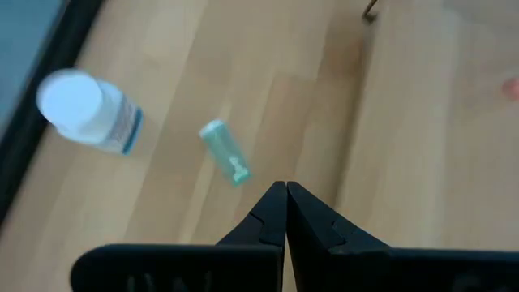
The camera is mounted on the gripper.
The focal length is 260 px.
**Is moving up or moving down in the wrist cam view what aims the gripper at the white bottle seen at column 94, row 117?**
up

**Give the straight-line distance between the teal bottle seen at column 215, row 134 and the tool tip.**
15.6cm

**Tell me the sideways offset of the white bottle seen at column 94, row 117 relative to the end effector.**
12.3cm to the left

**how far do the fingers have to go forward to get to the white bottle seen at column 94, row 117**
7.6cm

